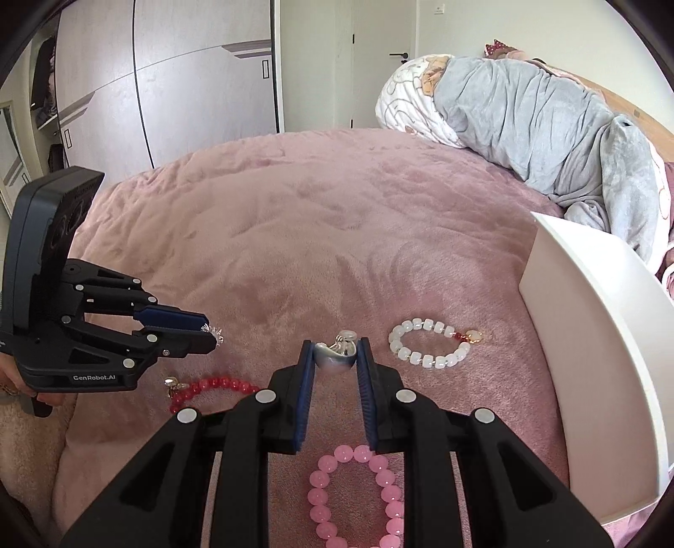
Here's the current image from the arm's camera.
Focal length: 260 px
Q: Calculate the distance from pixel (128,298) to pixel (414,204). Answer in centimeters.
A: 43.2 cm
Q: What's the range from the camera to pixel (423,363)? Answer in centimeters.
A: 19.3 cm
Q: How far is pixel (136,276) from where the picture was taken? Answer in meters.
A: 0.273 m
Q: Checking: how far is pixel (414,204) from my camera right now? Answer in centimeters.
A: 43.0 cm
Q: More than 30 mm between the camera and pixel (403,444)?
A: yes
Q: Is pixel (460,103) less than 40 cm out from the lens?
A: no
